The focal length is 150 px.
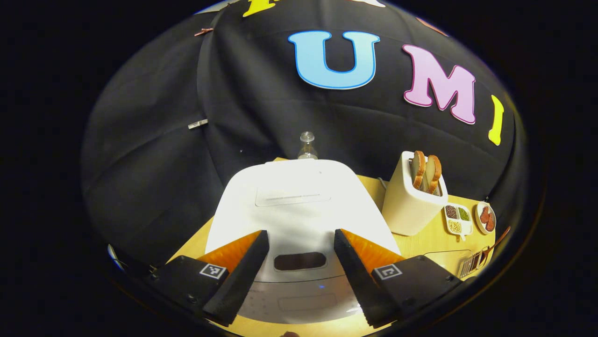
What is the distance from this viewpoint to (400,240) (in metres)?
0.30

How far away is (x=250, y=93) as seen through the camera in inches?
19.32

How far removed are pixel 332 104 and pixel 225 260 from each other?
522 mm

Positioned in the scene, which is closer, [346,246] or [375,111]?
[346,246]

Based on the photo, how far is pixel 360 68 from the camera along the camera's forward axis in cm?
33.6

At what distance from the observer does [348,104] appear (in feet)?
1.41

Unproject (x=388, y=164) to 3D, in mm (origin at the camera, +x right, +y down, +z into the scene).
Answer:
(334, -31, 495)

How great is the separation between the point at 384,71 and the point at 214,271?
0.59 meters

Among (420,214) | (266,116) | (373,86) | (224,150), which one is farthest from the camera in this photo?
(224,150)

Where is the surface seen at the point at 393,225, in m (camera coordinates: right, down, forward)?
(0.235, 0.152, 0.300)

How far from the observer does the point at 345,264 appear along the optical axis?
0.10 meters

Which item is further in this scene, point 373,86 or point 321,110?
point 321,110

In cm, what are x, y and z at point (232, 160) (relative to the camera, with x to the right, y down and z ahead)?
(-35.3, -6.6, 72.2)

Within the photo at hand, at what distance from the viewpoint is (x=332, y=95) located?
429 millimetres

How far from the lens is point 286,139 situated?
575mm

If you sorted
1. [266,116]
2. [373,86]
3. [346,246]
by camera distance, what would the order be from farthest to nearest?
[266,116], [373,86], [346,246]

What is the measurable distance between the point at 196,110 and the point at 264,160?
45.6 centimetres

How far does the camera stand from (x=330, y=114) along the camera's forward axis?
47.2 centimetres

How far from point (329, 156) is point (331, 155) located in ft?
0.04

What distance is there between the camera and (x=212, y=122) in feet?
1.97

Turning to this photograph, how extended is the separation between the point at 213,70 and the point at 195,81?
111mm

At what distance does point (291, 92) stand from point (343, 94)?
18.1 centimetres

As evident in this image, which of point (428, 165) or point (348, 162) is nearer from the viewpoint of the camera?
point (428, 165)
